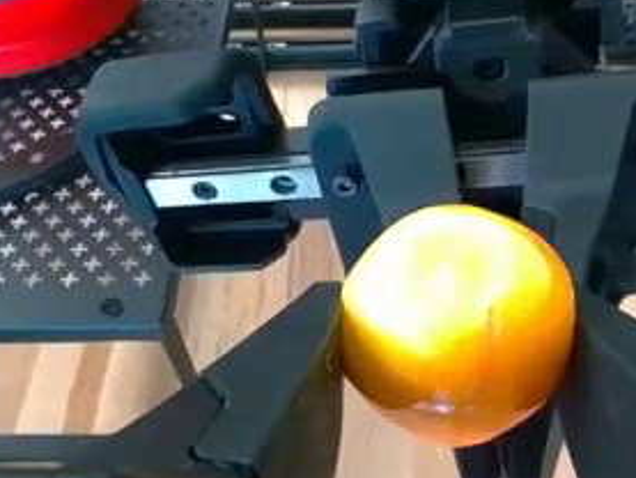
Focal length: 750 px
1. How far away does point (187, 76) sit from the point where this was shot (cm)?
16.8 cm
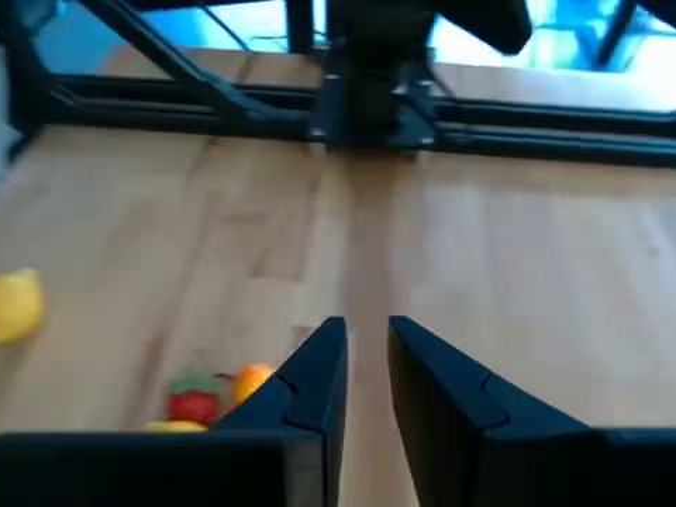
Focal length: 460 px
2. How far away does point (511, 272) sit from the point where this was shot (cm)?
37.7 cm
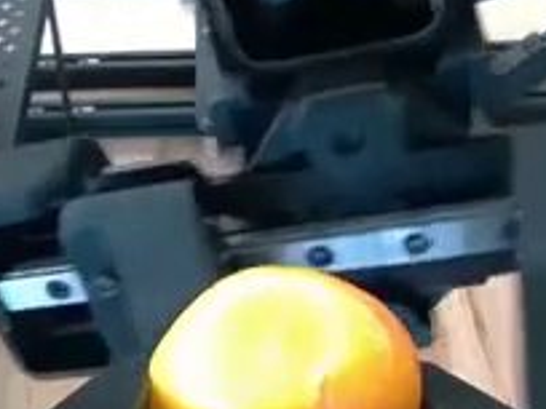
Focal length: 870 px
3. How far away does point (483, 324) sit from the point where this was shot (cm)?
51.4 cm
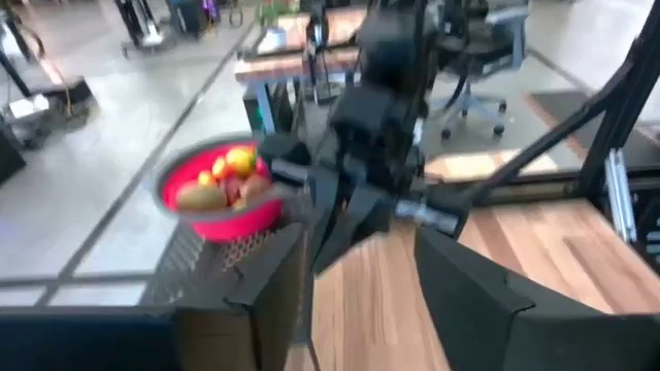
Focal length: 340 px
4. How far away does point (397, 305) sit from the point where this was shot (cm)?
52.3 cm
